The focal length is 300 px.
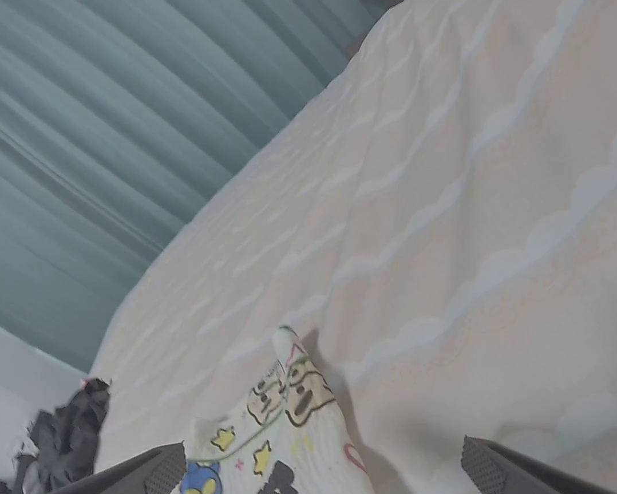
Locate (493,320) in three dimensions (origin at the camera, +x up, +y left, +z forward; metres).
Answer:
(-0.031, -0.085, 0.120)

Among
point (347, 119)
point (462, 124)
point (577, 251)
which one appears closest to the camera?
point (577, 251)

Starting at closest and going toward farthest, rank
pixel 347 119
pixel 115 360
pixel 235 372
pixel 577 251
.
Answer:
1. pixel 577 251
2. pixel 235 372
3. pixel 347 119
4. pixel 115 360

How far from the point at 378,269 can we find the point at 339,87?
2.195ft

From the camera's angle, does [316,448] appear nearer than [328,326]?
Yes

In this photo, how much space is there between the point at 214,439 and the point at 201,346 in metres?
0.171

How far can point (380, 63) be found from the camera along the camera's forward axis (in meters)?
0.396

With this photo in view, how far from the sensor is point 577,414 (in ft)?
0.237

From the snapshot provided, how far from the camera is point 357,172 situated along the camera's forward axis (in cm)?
31.2

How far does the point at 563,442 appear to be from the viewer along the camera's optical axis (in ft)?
0.231

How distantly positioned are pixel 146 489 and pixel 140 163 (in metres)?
1.558

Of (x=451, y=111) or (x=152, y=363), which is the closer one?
(x=451, y=111)

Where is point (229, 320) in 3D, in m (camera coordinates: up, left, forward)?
(-0.085, 0.093, 0.335)

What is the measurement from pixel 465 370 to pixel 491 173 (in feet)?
0.368

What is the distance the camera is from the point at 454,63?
0.219m

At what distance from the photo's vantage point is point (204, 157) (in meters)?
1.360

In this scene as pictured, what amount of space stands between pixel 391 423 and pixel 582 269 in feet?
0.373

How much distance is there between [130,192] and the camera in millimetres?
1393

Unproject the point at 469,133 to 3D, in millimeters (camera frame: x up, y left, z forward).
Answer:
(80, -108, 184)

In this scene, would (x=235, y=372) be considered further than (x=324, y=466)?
Yes

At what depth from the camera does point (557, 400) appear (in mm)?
81

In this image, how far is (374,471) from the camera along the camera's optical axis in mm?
116

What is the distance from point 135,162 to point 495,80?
152.7cm
